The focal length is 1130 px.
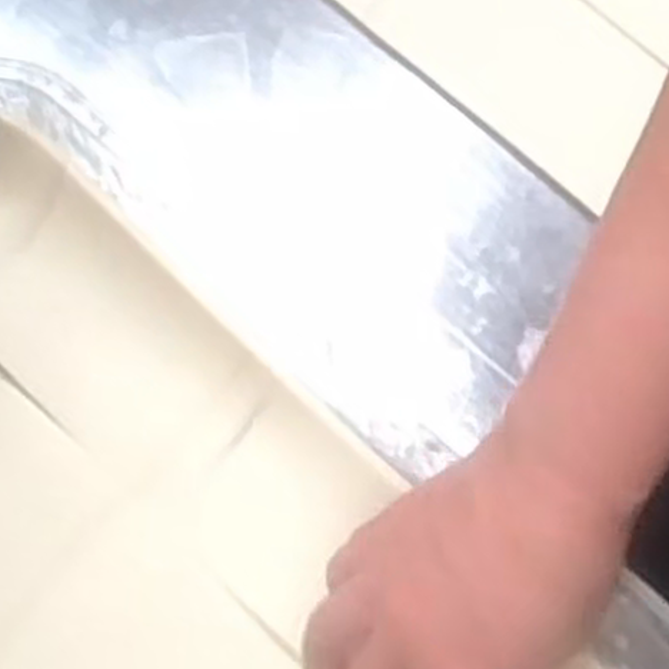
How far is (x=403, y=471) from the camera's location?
1.458 feet

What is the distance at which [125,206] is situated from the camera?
0.465 m

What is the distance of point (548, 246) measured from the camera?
51.4cm

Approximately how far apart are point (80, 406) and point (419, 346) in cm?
14.7

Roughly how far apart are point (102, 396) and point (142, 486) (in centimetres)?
4.1

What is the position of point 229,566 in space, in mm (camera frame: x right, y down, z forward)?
(-42, 92, 454)

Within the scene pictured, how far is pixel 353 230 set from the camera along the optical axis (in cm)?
50.5

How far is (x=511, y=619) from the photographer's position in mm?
354

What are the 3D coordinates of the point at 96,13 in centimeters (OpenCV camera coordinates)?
(-11.4, -15.3, 53.0)

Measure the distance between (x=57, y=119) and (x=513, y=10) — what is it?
231mm

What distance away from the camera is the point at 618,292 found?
13.03 inches

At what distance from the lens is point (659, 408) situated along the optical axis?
1.089 feet

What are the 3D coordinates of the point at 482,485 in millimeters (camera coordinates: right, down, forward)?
(47, 47, 361)

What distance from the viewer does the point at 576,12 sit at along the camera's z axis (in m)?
0.544

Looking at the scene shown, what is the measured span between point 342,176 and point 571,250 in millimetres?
109

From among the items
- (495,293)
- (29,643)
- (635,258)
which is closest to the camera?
(635,258)

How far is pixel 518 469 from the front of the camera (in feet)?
1.160

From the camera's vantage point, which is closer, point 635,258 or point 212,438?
point 635,258

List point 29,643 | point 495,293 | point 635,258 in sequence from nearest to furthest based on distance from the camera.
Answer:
point 635,258 < point 29,643 < point 495,293

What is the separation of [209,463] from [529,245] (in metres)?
0.175

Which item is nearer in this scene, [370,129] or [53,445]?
[53,445]

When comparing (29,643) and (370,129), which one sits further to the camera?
(370,129)

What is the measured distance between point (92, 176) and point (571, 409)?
0.224 meters
